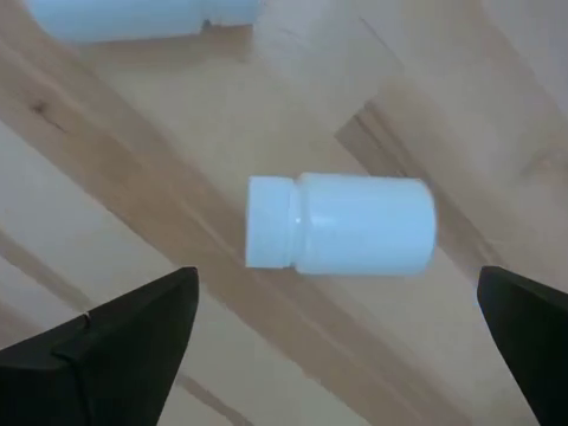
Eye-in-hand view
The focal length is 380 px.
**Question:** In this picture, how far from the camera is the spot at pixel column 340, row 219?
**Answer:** 5.4 in.

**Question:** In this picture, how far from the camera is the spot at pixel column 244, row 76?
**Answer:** 6.3 in.

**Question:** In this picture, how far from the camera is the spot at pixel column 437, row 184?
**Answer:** 7.0 in.

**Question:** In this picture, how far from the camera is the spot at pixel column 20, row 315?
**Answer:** 6.7 in.

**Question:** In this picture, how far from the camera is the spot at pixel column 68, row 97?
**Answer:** 6.1 in.

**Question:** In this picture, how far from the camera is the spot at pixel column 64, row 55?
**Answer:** 6.0 in.

